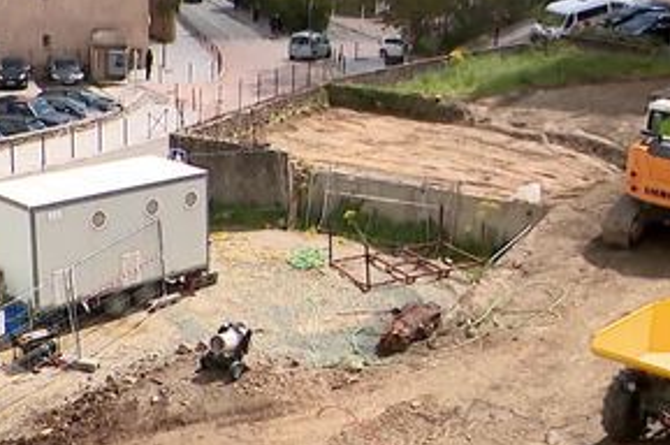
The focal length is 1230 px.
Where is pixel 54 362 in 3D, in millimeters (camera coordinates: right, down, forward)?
(-4139, 2074, 18306)

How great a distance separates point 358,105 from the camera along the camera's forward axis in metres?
33.2

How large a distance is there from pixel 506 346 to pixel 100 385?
5.66m

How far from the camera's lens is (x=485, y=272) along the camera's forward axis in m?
20.7

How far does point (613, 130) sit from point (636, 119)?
123 cm

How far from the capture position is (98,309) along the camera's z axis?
2024 centimetres

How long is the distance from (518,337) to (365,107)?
654 inches

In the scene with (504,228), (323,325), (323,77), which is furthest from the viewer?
(323,77)

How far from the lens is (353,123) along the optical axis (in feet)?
104

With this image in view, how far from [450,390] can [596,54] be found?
23201 millimetres

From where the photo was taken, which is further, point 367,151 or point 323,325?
point 367,151

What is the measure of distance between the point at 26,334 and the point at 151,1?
4185cm

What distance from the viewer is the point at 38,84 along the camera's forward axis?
5140 centimetres

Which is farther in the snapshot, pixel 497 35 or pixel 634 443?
pixel 497 35

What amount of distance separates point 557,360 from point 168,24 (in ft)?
158

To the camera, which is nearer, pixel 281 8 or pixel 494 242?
pixel 494 242

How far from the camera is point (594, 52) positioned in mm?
37380

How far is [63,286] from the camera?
1905 centimetres

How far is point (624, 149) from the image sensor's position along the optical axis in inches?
1091

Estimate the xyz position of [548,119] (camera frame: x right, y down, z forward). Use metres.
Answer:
(5.32, -2.57, 30.64)

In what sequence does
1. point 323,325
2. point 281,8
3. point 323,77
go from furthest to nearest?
point 281,8
point 323,77
point 323,325

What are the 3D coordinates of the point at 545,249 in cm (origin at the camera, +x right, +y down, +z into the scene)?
(364, 46, 2116)

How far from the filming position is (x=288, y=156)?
26328 millimetres
